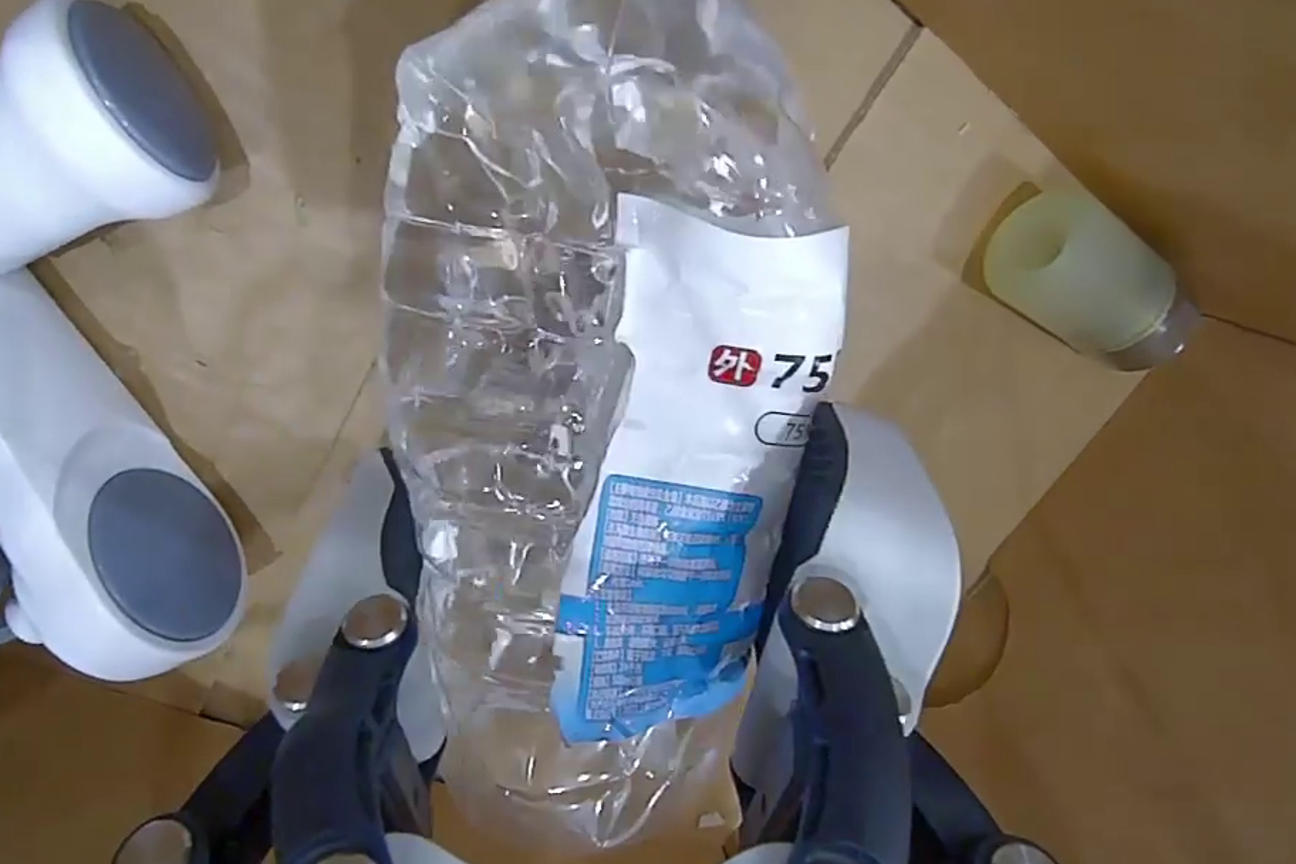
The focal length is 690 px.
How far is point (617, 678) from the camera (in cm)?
9.5
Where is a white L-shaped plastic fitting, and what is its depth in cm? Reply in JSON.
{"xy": [29, 310], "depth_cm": 11.1}
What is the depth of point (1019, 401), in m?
0.171
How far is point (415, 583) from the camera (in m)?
0.096
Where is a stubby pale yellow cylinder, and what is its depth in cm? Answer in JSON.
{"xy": [1084, 274], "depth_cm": 13.8}
